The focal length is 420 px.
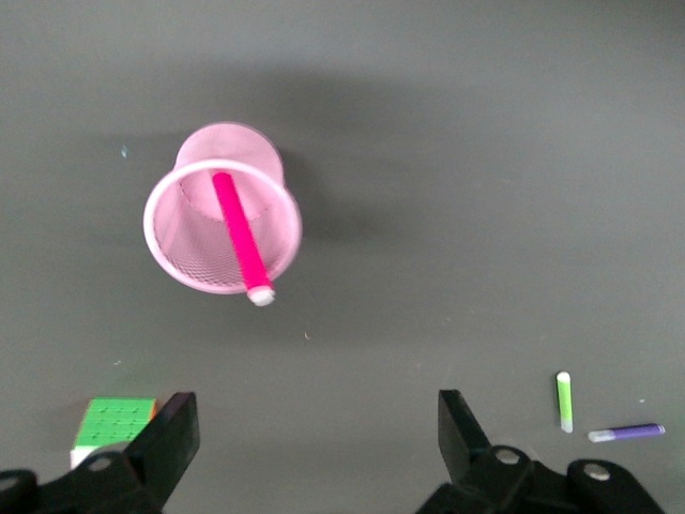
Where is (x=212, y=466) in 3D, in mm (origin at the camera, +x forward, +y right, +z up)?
(521, -169, -259)

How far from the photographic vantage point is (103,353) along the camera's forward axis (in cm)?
40.1

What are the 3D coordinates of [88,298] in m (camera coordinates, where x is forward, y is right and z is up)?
(0.367, -0.229, -0.033)

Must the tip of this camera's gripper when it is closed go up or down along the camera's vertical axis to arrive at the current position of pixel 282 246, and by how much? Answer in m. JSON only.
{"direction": "up", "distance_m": 0.072}

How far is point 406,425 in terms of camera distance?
55.0cm

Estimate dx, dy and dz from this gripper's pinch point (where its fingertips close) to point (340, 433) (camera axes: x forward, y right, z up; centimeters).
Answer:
(36.9, 0.4, -15.9)

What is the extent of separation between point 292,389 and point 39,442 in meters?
0.277

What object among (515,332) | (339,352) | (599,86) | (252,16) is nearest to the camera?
(252,16)

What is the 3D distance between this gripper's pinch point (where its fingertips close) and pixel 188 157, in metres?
0.204

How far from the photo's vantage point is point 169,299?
383 millimetres

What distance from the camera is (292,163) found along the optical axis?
1.105 feet

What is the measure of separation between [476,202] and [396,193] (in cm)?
8.0

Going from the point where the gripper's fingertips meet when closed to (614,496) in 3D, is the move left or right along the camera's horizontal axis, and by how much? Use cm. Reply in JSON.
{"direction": "right", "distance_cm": 6.8}

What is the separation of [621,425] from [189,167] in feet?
2.437

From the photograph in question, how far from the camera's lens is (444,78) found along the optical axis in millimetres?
322

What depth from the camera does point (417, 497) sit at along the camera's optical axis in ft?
2.150

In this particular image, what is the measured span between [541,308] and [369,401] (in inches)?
9.09

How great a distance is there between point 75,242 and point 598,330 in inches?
22.77

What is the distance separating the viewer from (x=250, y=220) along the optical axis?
35.2 cm

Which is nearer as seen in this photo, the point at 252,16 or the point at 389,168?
the point at 252,16

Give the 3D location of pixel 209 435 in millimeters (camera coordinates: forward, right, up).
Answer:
(490, -162, -206)

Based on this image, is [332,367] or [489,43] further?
[332,367]

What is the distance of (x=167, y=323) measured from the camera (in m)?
0.397

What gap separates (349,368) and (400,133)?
0.267 metres

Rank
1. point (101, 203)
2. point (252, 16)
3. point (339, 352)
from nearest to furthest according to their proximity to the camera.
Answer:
point (252, 16) < point (101, 203) < point (339, 352)

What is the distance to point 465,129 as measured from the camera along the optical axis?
0.347 metres

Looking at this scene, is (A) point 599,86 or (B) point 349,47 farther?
(A) point 599,86
